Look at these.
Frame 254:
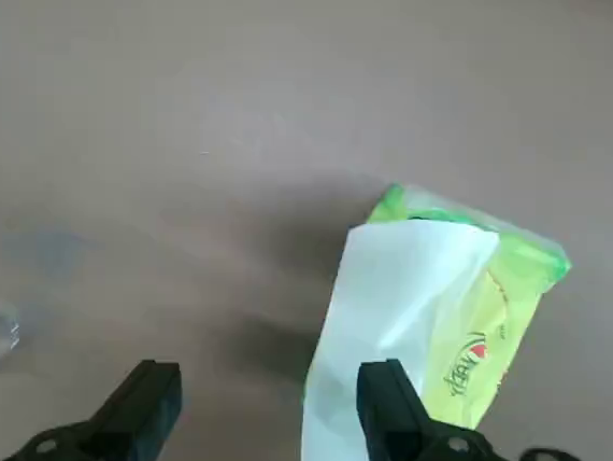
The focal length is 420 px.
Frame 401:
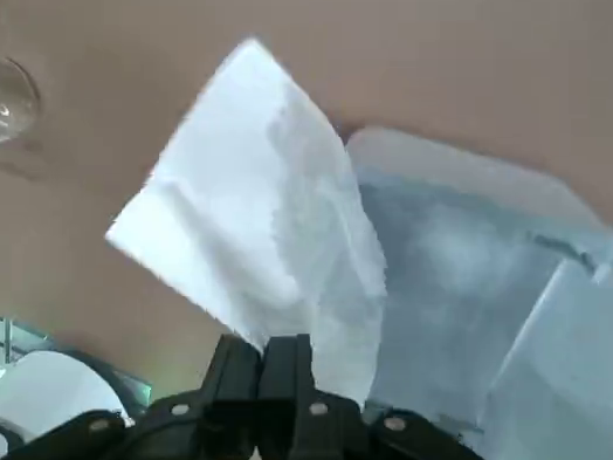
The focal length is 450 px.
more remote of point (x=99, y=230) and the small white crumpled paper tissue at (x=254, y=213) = point (x=99, y=230)
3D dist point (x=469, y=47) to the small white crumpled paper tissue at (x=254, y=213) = 8 in
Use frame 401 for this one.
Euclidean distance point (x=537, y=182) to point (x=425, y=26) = 5 in
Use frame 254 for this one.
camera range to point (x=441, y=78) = 10 in
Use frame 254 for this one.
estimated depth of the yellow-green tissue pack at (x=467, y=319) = 7 in
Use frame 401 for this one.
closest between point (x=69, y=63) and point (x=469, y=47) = point (x=469, y=47)
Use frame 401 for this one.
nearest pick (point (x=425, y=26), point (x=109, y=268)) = point (x=425, y=26)
